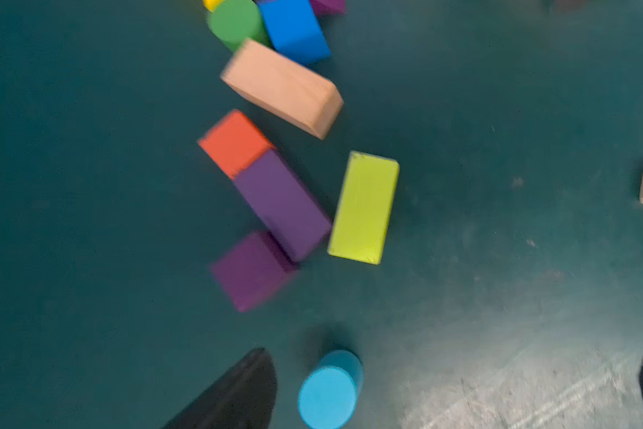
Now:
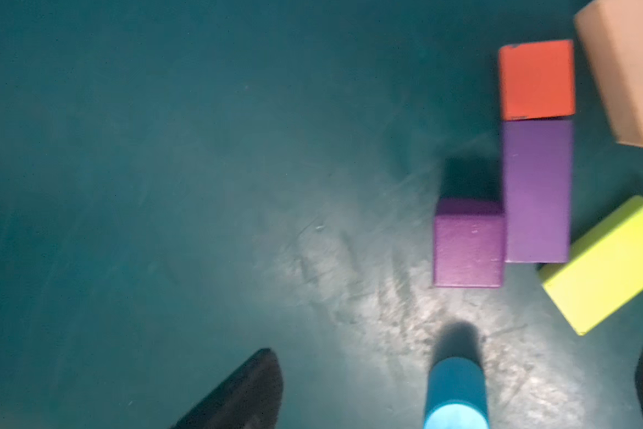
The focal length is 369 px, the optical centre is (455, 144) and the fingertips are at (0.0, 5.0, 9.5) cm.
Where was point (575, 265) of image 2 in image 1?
[338, 223]
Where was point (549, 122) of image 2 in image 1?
[259, 161]
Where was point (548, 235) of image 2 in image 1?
[310, 222]
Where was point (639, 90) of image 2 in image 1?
[281, 103]
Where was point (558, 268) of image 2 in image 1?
[330, 234]
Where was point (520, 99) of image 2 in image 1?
[230, 161]
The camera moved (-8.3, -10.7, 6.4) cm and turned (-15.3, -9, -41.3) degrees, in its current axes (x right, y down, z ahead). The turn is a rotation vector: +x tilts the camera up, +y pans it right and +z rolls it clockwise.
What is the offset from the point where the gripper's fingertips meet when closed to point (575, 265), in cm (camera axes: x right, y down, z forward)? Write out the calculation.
Same point in image 1: (338, 223)
Lens distortion: small
With the camera's turn undone = (338, 223) rotated by (15.3, 9, 41.3) degrees = (406, 57)
Shift in y = 57 - 265 = -208 px
Pixels from centre = 57 - 144 = -87 px
Depth = (focal length × move down - pixels from centre × move ahead) / shift = (369 × (-10.7) - (-87) × 6.4) / (-208) = (-3948.3 - (-556.8)) / (-208) = -3391.5 / (-208) = 16.3 cm
Right of the camera ≈ 5.3 cm
Down from the camera ≈ 5.0 cm
Offset = (right, down, depth) - fingertips = (5.3, 5.0, 16.3) - (0.0, 5.0, 9.5) = (5.3, 0.0, 6.8) cm
Between the fingers? no
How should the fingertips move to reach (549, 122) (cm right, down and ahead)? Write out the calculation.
Same point in image 1: (259, 161)
Lens distortion: small
With the camera's turn undone = (259, 161) rotated by (15.3, 9, 41.3) degrees = (385, -45)
Shift in y = -45 - 122 = -167 px
Pixels from centre = -45 - 144 = -189 px
Depth = (focal length × move down - pixels from centre × move ahead) / shift = (369 × (-10.7) - (-189) × 6.4) / (-167) = (-3948.3 - (-1209.6)) / (-167) = -2738.7 / (-167) = 16.4 cm
Right of the camera = (x - centre x) × depth / focal length = (549 - 455) × 16.4 / 369 = 4.2 cm
Down from the camera = (y - centre y) × depth / focal length = (122 - 144) × 16.4 / 369 = -1.0 cm
Offset = (right, down, depth) - fingertips = (4.2, -1.0, 16.4) - (0.0, 5.0, 9.5) = (4.2, -6.0, 6.9) cm
Between the fingers? no
